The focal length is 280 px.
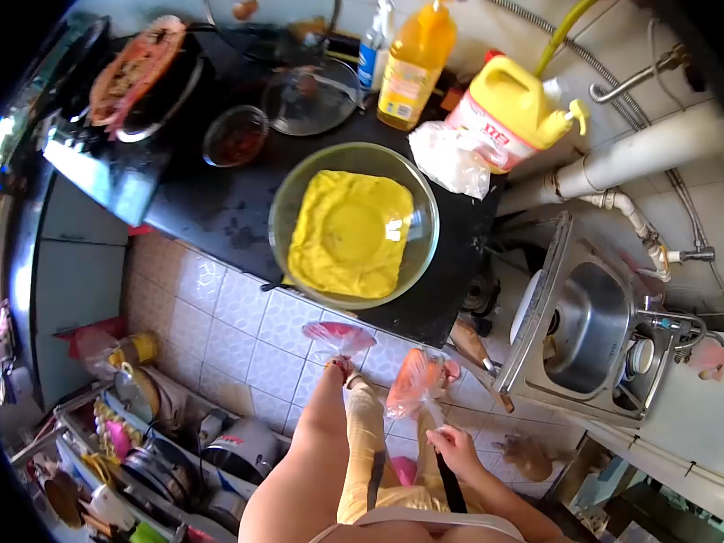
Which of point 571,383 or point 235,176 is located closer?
point 235,176

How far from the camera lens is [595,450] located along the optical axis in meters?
1.31

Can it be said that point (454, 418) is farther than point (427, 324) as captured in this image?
Yes

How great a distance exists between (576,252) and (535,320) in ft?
0.65

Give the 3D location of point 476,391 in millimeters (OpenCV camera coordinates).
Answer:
(564, 607, 1229)

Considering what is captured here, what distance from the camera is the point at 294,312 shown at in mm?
1217

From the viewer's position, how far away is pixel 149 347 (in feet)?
3.73

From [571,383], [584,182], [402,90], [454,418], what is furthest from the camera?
[454,418]

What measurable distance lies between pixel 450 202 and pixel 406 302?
19.3 cm

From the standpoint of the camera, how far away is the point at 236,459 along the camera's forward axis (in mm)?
989

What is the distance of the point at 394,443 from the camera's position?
1.21m

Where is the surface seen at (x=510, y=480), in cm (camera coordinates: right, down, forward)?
(89.5, 133.0, 120.3)

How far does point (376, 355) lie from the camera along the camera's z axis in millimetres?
1185

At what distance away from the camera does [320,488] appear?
0.26 metres

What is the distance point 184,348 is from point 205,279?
1.227 feet

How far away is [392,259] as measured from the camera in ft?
1.47

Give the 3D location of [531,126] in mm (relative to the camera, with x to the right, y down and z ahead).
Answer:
(220, -201, 287)

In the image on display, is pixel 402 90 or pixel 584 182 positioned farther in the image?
pixel 584 182

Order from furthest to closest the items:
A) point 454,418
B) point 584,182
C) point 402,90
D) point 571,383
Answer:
point 454,418 > point 571,383 > point 584,182 > point 402,90

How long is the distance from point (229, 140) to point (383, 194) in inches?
12.40

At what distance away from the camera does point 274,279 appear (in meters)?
0.46

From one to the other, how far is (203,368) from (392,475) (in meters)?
1.05

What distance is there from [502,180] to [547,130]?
0.19 meters
